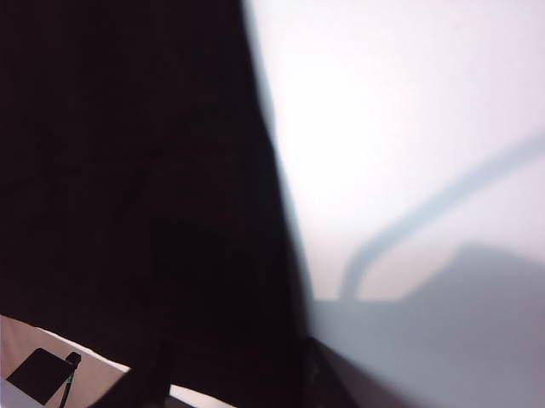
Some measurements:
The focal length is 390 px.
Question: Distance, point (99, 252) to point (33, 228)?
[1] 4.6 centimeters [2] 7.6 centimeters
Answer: [1]

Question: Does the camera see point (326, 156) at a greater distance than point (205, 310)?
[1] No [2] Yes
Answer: [1]

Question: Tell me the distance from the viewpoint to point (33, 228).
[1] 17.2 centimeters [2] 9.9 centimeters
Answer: [1]

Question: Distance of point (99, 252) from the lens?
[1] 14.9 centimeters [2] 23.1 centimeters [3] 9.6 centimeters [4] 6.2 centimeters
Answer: [1]

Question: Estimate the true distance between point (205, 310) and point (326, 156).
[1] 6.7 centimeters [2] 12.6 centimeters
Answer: [1]

